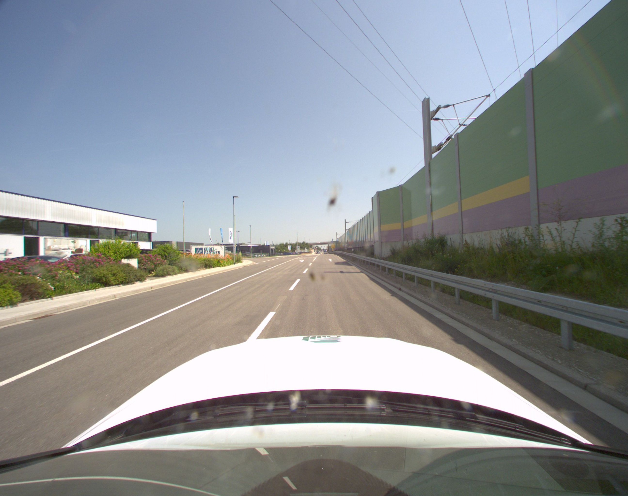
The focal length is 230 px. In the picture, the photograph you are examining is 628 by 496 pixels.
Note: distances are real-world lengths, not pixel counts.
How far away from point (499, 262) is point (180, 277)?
1671cm

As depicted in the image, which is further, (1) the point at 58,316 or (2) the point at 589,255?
(1) the point at 58,316

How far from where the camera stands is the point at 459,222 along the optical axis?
10798 millimetres

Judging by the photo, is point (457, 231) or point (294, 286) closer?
point (294, 286)

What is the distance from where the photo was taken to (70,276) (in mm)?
9363

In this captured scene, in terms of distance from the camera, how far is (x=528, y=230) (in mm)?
5957

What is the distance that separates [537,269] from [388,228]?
14.7 metres

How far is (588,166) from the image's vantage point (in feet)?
18.2

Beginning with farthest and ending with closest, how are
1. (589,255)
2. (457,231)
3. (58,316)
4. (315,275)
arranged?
(315,275) > (457,231) > (58,316) > (589,255)

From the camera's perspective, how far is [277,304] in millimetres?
6604

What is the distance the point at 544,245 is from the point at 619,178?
181cm

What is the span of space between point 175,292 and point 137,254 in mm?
7195

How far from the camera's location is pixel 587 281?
4.76 meters

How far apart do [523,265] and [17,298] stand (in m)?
14.9

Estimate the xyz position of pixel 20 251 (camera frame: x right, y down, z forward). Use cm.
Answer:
(-2726, 41, 2153)

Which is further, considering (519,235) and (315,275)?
(315,275)

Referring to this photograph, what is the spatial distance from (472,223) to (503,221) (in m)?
1.74

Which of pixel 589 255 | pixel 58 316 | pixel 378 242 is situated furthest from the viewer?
pixel 378 242

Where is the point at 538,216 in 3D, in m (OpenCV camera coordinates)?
(6.45, -0.86, 6.87)

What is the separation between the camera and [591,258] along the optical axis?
4817 mm

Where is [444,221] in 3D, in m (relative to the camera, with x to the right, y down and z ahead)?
(6.70, -1.29, 12.50)

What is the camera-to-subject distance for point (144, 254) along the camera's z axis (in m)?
16.2

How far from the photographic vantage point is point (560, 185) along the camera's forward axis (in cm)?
622
